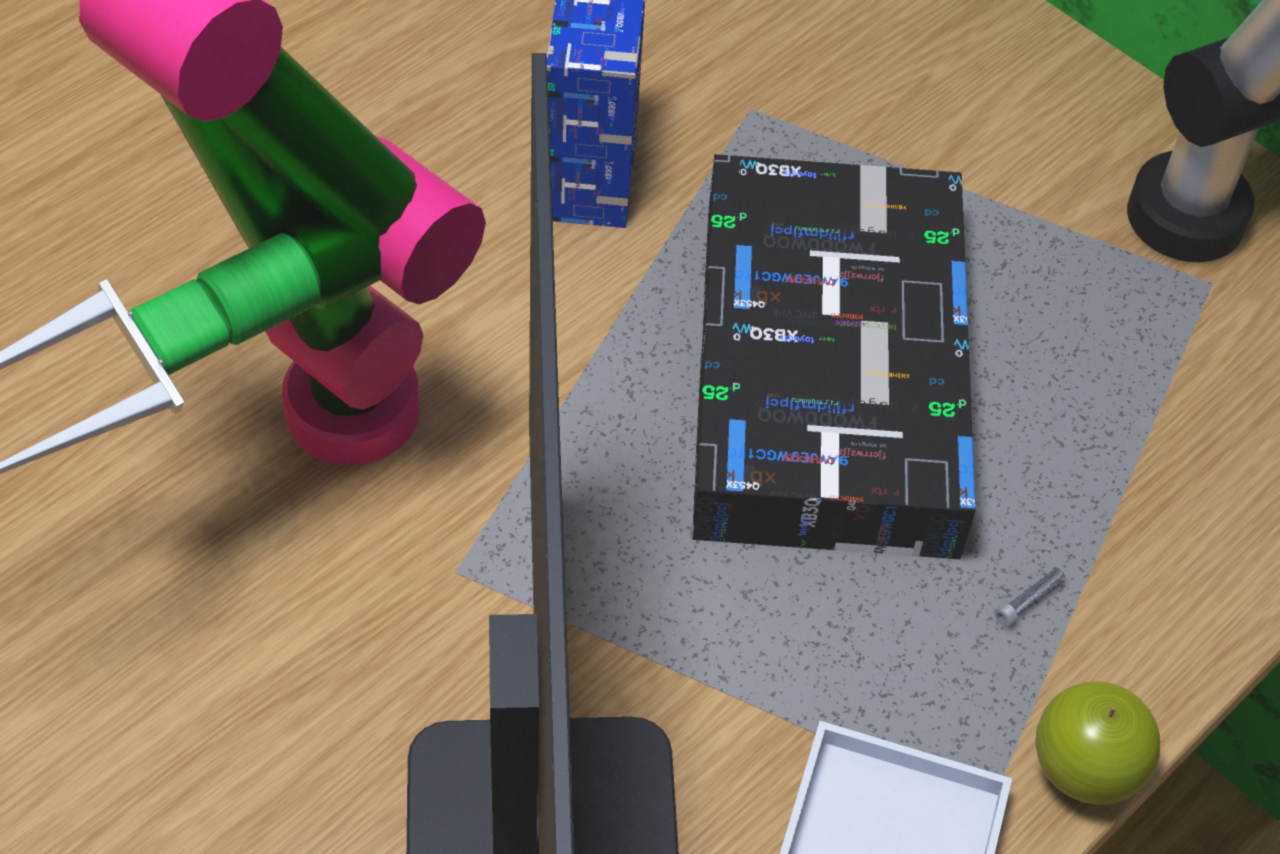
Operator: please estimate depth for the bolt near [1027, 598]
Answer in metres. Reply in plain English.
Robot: The bolt near [1027, 598] sits about 1.46m away.
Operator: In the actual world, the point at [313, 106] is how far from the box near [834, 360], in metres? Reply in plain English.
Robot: Around 0.46m.
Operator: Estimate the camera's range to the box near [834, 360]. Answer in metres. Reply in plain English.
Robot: Depth: 1.51m.
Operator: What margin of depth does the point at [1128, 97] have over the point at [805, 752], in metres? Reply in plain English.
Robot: That's about 0.36m.
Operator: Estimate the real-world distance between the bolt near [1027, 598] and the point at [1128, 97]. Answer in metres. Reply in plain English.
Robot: I'd say 0.51m.
